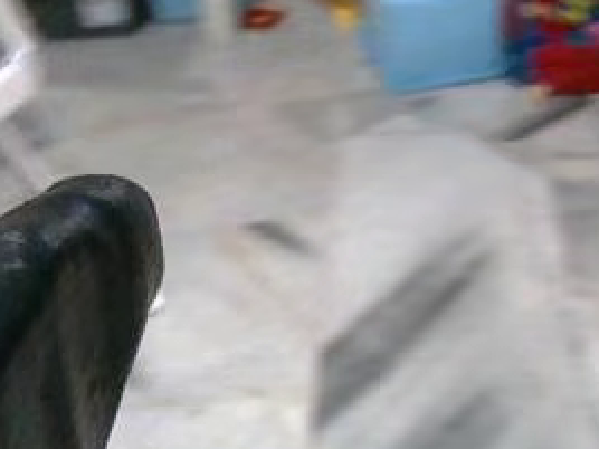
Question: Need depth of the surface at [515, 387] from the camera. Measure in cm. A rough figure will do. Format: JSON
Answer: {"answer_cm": 104}

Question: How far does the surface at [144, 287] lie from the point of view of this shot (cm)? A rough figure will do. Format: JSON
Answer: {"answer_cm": 10}

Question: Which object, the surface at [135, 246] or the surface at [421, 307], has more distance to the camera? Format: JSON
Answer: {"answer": "surface at [421, 307]"}

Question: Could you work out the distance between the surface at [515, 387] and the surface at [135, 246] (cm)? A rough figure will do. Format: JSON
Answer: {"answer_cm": 100}

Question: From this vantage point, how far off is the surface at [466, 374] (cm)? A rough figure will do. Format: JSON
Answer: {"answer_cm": 106}

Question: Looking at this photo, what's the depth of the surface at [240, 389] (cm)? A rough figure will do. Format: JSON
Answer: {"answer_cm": 109}

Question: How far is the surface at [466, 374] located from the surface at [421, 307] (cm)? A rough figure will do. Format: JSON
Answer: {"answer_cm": 12}

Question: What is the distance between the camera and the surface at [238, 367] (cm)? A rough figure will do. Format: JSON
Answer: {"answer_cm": 111}

